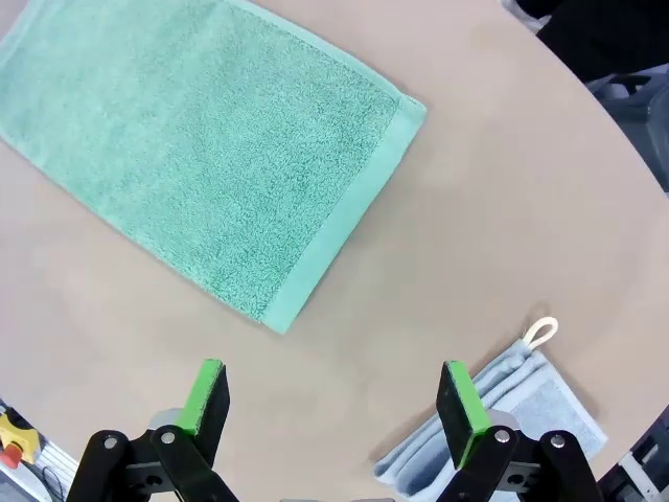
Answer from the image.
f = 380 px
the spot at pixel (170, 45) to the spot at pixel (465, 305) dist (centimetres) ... 27.9
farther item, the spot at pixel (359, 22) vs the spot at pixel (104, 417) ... spot at pixel (104, 417)
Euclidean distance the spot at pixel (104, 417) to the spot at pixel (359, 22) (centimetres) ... 40.3
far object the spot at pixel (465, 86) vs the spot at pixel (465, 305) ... spot at pixel (465, 305)
